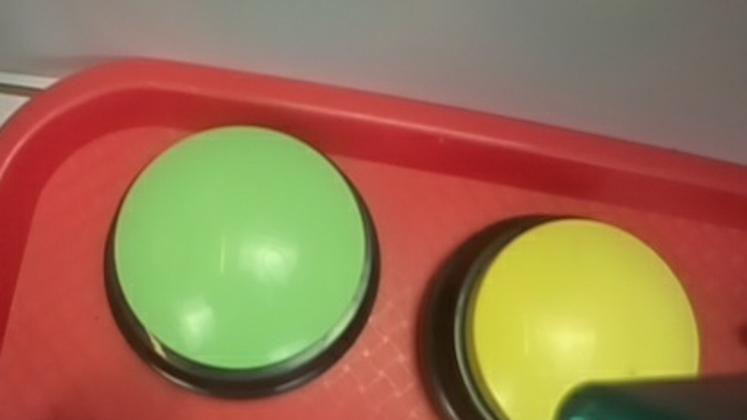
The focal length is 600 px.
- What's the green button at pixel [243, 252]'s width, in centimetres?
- 7.6 centimetres.
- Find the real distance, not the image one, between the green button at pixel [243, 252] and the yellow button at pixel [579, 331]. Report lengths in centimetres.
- 9.7 centimetres.
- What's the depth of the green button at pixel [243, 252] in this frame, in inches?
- 6.4 inches.
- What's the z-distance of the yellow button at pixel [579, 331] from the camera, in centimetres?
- 16.6 centimetres.
